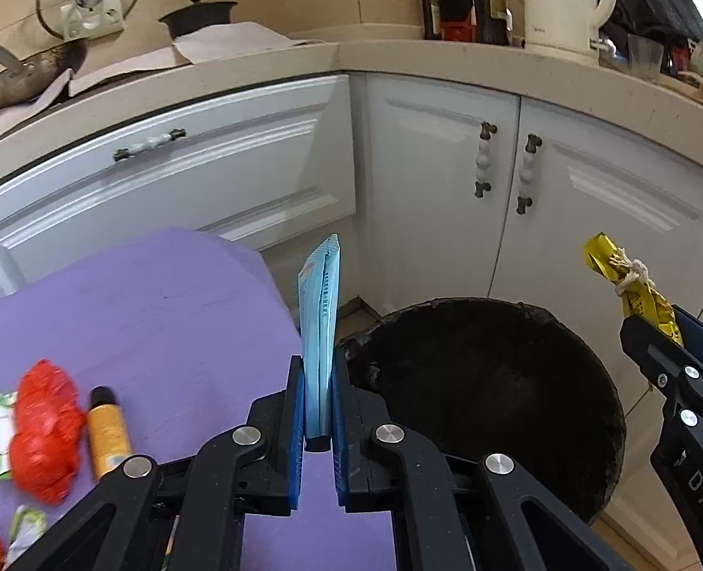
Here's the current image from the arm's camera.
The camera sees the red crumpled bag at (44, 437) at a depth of 11.9 centimeters.
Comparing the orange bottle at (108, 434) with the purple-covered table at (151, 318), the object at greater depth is the purple-covered table.
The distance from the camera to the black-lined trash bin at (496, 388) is 36.6 centimeters.
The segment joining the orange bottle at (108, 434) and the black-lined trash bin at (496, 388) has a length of 37.1 centimeters.
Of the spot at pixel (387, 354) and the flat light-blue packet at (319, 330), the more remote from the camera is the spot at pixel (387, 354).
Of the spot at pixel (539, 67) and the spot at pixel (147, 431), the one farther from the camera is the spot at pixel (539, 67).
